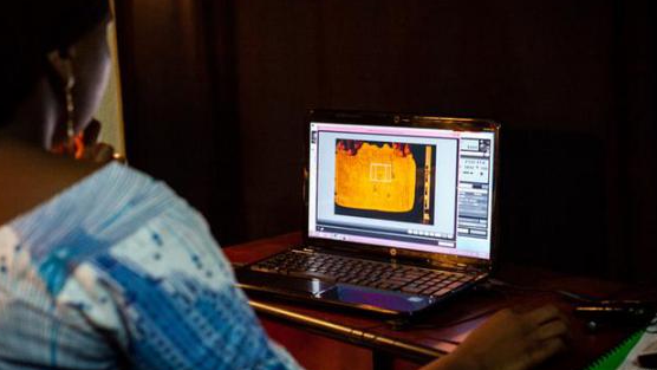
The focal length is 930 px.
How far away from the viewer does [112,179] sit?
0.66 m

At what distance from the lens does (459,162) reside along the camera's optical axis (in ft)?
5.80

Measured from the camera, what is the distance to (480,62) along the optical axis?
6.23ft

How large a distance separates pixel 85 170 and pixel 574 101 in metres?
1.31

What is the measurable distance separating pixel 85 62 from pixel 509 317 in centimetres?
78

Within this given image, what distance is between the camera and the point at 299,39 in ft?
7.18

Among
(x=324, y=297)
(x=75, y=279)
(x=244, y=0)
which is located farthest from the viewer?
(x=244, y=0)

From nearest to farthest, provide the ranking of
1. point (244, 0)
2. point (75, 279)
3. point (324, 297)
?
point (75, 279) < point (324, 297) < point (244, 0)

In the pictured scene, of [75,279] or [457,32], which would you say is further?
[457,32]

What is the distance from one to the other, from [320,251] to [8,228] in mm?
1325

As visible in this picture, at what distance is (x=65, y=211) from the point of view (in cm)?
64

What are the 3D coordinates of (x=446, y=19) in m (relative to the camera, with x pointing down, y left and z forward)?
(-0.34, -0.24, 1.94)

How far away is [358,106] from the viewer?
2117 mm

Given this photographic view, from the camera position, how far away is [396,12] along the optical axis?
2.01 m

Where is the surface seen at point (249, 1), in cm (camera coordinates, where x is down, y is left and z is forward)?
(-45, 19, 226)

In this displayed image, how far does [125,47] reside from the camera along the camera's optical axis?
2.42 metres

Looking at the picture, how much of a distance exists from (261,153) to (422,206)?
25.5 inches

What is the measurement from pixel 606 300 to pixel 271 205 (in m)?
1.00

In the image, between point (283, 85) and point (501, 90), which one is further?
point (283, 85)

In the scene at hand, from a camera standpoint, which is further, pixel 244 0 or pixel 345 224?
pixel 244 0

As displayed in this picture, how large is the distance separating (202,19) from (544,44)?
916 millimetres

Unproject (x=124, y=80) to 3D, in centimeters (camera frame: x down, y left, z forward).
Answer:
(-27, 54, 244)

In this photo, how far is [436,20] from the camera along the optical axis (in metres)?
1.95
